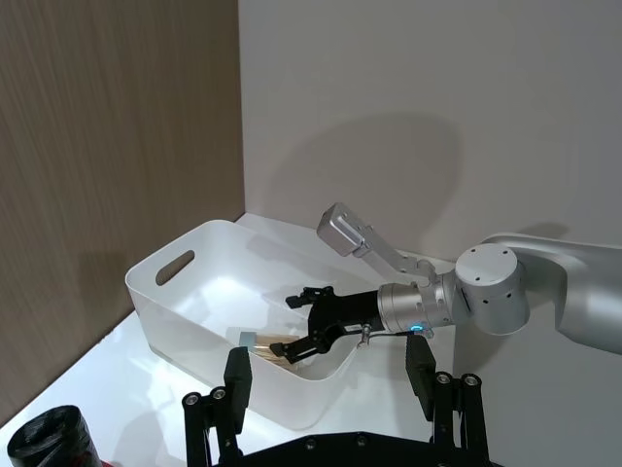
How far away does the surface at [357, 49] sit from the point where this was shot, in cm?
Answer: About 65.5 centimetres.
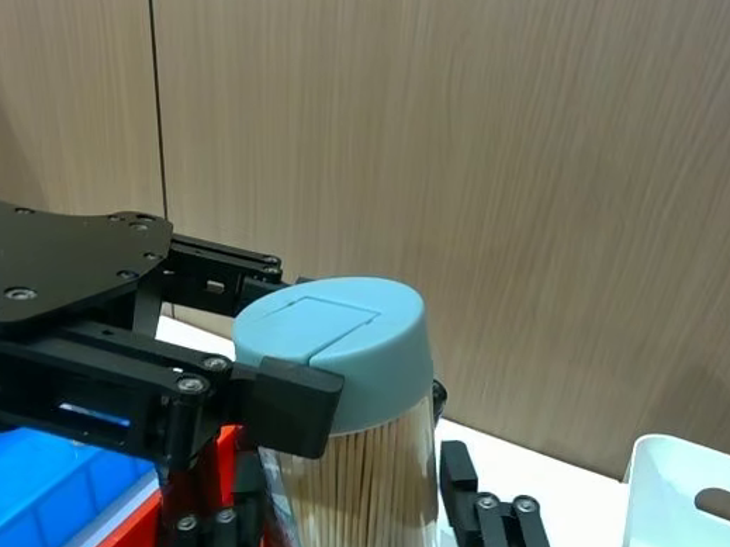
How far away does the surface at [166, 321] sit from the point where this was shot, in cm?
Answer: About 73.3 centimetres.
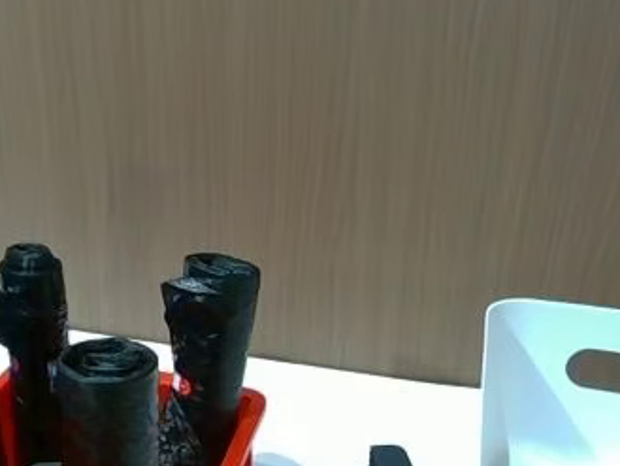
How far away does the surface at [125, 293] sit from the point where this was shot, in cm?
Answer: About 66.6 centimetres.
